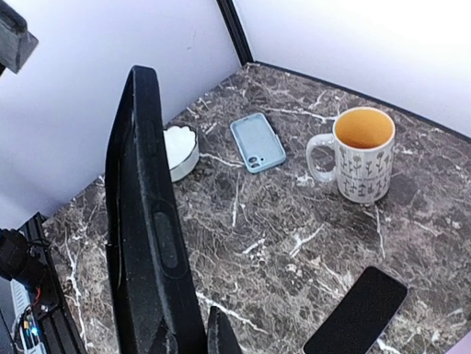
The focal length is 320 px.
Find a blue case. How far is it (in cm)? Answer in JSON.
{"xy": [258, 142], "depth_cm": 60.7}
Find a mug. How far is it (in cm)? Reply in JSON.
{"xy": [360, 140], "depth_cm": 42.9}
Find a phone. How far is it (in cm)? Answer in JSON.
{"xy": [345, 336], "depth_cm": 31.1}
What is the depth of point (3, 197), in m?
0.679
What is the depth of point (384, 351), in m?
0.282
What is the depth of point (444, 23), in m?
0.351
